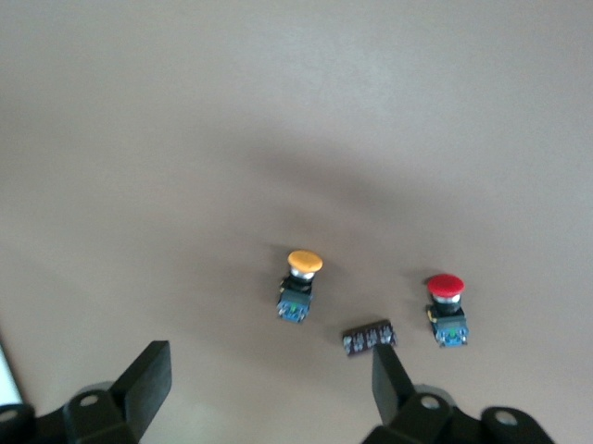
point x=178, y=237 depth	44.0 centimeters.
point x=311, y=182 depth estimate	40.5 centimeters.
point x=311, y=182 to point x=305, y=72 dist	11.6 centimeters.
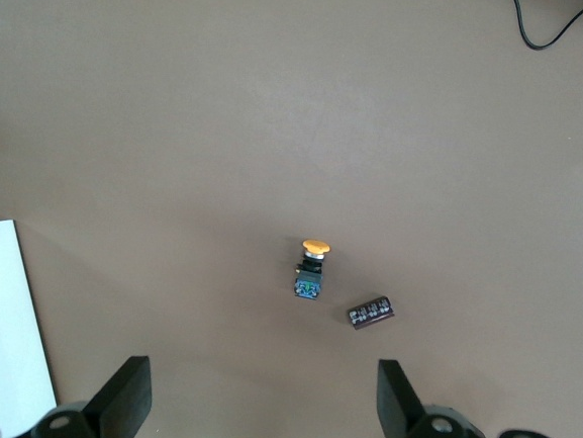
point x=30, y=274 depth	61.2 centimeters.
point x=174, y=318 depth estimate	60.7 centimeters.
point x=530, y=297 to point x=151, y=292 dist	57.4 centimeters.
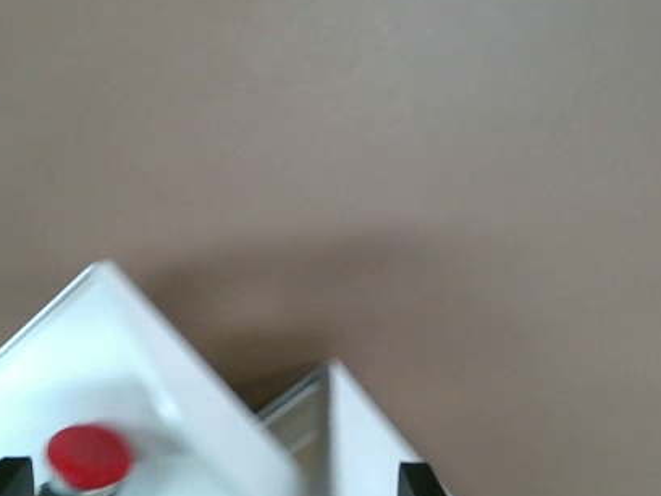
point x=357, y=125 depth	40.7 centimeters.
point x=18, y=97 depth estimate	40.2 centimeters.
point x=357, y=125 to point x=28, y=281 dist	25.5 centimeters.
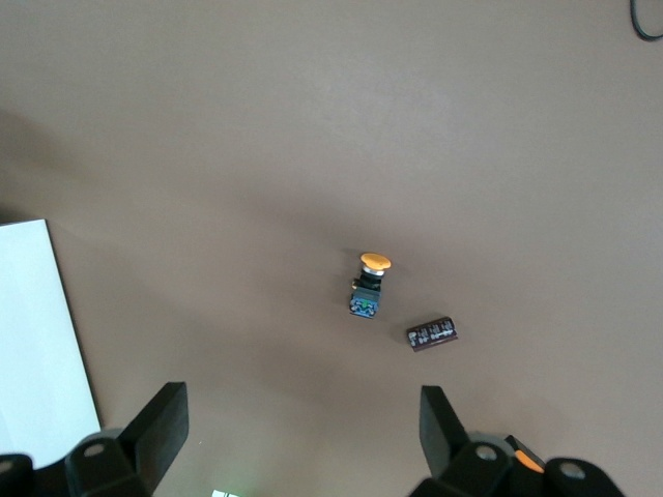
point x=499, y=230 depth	51.7 centimeters.
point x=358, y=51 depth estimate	48.1 centimeters.
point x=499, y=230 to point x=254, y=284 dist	33.7 centimeters.
